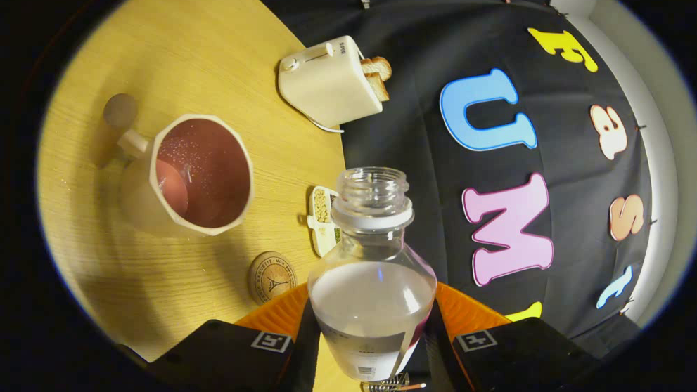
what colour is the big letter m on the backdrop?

pink

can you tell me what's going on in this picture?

a gripper with orange fingers is holding a clear open bottle over a wooden table with a pot, a toaster with bread in it and a round coaster, next to a black backdrop with colourful letters.

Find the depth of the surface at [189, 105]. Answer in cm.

20.1

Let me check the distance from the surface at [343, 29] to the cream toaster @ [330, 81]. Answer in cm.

69.8

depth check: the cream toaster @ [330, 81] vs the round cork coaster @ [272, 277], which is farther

cream toaster

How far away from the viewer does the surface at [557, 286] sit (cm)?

46.7

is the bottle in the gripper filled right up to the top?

no, the liquid in it stops well below the neck.

